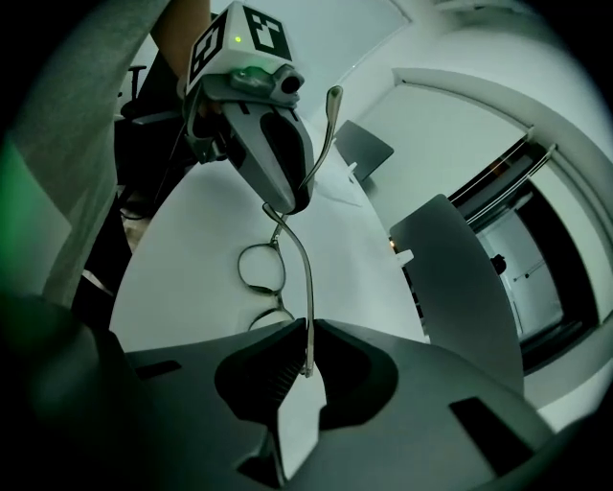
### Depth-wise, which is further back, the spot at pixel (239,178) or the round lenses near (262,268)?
the spot at pixel (239,178)

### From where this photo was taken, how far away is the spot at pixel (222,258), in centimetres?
14.1 cm

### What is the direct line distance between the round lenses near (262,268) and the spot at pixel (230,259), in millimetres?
39 mm

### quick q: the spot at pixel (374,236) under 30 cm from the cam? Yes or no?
no

